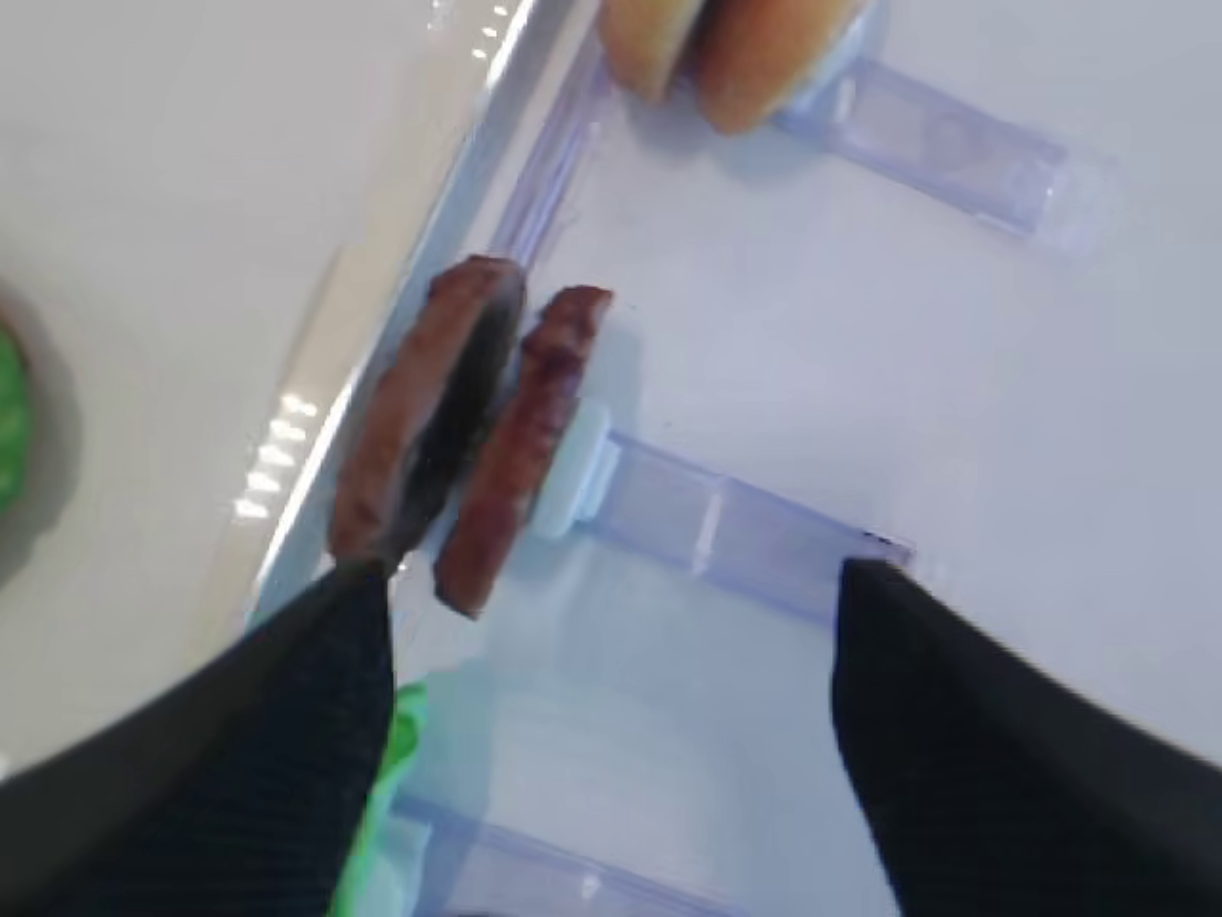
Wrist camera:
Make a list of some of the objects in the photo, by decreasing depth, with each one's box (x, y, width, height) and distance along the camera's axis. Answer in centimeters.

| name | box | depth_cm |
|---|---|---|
| clear plastic tube | [775, 59, 338, 195] | 31.5 |
| clear plastic tube | [489, 34, 122, 237] | 30.5 |
| clear plastic tube | [590, 436, 321, 187] | 30.3 |
| green round object | [0, 327, 32, 183] | 27.3 |

